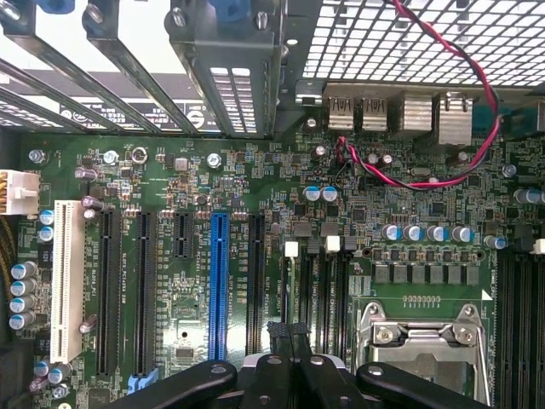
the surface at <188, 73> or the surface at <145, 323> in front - The surface at <188, 73>
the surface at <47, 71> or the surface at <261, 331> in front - The surface at <47, 71>
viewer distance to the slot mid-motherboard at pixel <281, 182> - 8 inches
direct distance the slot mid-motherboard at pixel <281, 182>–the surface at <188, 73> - 4 inches
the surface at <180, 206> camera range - 8 inches
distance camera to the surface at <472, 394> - 8 inches
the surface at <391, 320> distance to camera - 8 inches
